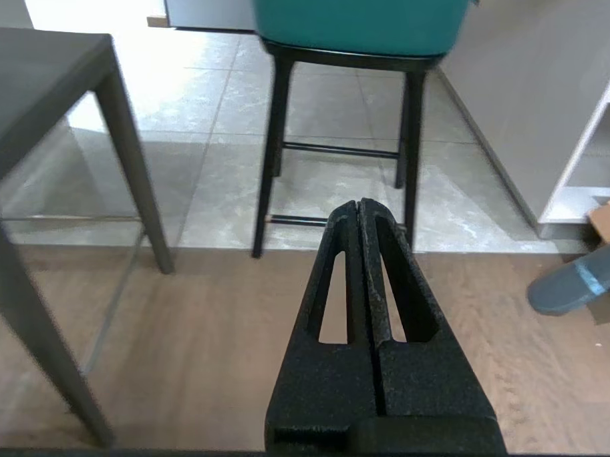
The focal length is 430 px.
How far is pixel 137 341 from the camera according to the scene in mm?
925

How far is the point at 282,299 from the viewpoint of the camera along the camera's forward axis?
3.342ft

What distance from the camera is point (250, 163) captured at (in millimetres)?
1439

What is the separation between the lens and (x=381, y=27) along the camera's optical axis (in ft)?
2.306

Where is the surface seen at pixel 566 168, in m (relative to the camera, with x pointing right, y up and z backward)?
(0.620, 0.143, -0.986)

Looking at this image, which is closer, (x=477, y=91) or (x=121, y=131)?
(x=121, y=131)

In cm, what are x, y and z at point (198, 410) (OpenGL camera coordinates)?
(-20.2, -34.5, -82.0)

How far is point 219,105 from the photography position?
1740 millimetres

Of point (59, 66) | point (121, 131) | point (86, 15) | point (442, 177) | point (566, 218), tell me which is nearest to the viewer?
point (59, 66)

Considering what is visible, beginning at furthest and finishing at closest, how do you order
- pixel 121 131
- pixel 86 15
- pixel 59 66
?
1. pixel 86 15
2. pixel 121 131
3. pixel 59 66

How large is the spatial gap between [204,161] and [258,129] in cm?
27.9

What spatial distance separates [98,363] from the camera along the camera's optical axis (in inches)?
34.94

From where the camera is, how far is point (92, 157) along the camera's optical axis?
1424mm

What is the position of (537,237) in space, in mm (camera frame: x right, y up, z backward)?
(671, -25, -1206)

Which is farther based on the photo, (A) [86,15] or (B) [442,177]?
(A) [86,15]

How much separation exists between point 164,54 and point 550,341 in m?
2.019

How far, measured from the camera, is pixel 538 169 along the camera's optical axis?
1.104 metres

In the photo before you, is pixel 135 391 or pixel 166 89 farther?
pixel 166 89

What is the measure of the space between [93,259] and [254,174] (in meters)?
0.536

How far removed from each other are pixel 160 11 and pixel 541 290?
2.332 metres

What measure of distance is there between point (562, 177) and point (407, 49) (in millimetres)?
552

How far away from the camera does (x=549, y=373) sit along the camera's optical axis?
885 mm

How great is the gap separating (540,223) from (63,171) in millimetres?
1405
